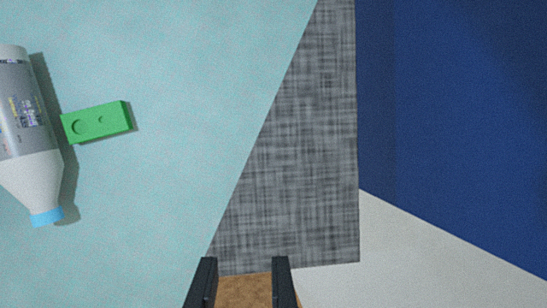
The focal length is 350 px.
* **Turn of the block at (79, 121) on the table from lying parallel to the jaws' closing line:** 15 deg
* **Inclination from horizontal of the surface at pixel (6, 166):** 10 deg
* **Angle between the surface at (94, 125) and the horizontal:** 1 deg
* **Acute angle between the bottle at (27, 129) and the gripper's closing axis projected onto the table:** 76 deg
